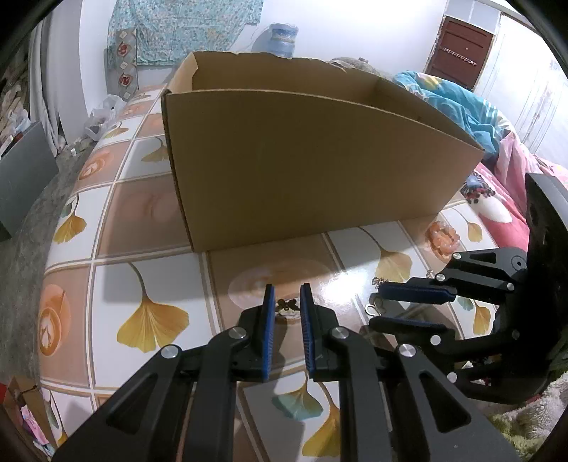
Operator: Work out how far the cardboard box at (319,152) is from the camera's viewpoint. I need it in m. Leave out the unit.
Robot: 0.108
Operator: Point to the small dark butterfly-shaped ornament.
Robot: (288,306)
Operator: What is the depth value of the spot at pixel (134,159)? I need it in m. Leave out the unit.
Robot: 0.204
